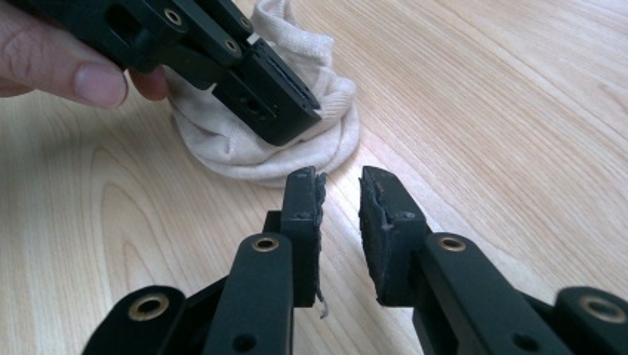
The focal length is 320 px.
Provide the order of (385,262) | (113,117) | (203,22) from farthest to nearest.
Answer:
1. (113,117)
2. (203,22)
3. (385,262)

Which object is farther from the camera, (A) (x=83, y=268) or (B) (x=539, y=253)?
(A) (x=83, y=268)

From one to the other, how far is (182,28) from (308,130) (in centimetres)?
6.8

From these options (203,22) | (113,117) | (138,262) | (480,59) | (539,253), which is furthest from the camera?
(113,117)

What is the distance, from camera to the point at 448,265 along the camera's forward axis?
62 mm

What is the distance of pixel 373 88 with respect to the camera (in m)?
0.172

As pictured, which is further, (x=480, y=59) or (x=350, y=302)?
(x=480, y=59)

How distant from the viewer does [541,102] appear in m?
0.152

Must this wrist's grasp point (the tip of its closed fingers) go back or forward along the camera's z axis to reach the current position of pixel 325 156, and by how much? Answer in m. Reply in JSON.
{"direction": "forward", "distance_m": 0.035}

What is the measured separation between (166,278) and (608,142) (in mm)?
198

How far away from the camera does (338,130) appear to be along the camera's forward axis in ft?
0.499

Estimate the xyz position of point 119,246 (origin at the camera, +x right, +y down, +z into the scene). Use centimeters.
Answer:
(-9.0, 3.2, 14.8)

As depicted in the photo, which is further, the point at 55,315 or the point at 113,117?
the point at 113,117

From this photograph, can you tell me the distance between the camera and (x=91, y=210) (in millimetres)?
160

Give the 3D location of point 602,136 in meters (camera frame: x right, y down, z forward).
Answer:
(0.126, -0.018, 0.139)

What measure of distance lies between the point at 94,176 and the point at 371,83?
0.157 metres

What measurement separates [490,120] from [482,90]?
19mm

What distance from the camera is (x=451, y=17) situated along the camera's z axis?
0.627 ft

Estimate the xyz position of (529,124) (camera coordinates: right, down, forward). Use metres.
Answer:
(0.100, -0.024, 0.147)

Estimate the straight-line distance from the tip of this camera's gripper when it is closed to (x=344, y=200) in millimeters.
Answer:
31

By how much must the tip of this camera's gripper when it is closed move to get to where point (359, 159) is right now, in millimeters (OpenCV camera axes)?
(13, -15, 40)

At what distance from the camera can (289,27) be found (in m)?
0.152

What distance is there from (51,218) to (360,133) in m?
0.162

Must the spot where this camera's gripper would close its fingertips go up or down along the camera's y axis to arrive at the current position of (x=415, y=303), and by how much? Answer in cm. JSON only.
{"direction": "down", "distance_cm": 2.3}

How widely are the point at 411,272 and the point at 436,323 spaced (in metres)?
0.012

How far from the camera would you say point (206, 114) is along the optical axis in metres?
0.143

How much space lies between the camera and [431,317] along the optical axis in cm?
6.8
